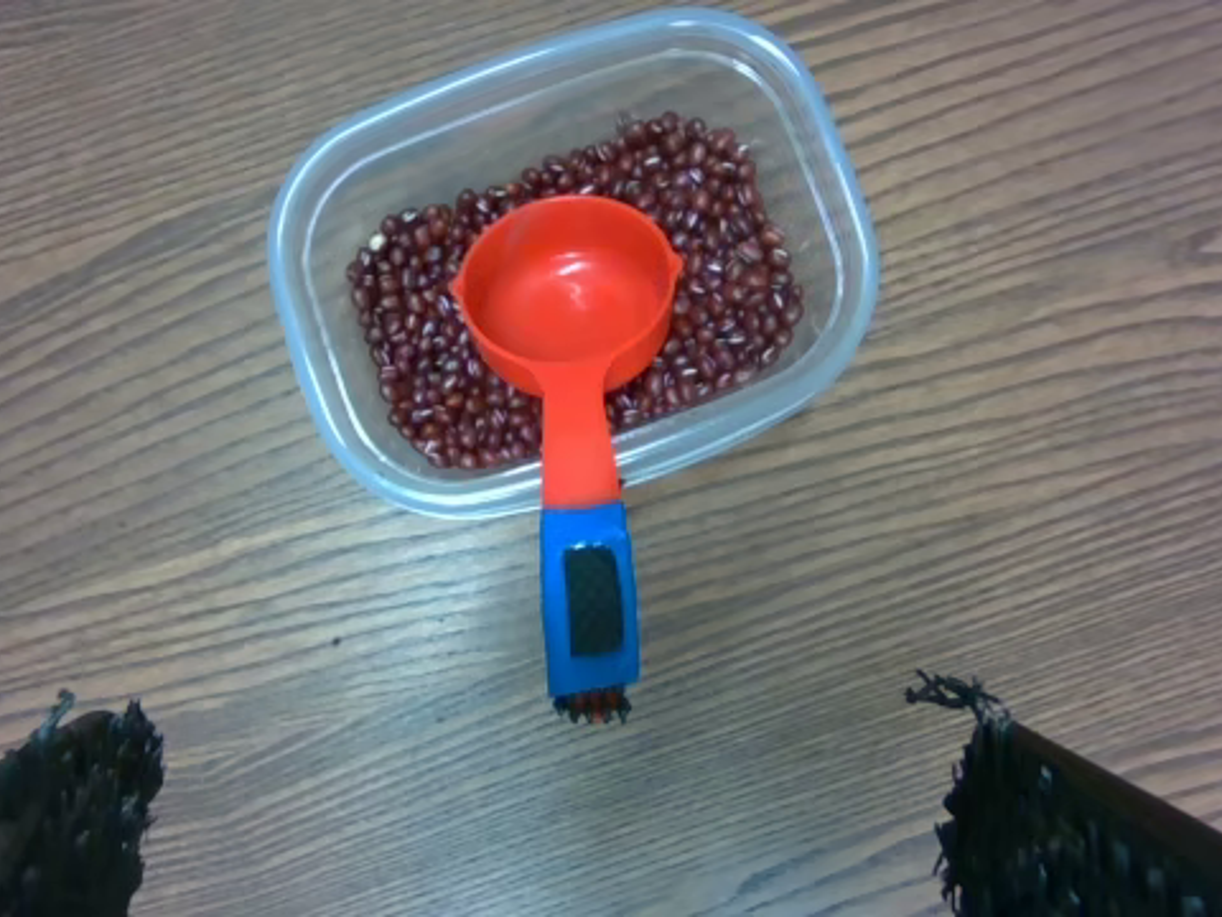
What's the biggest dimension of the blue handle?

It's about 0.043 meters long.

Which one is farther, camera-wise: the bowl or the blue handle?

Probably the bowl.

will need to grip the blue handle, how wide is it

0.022 meters, roughly.

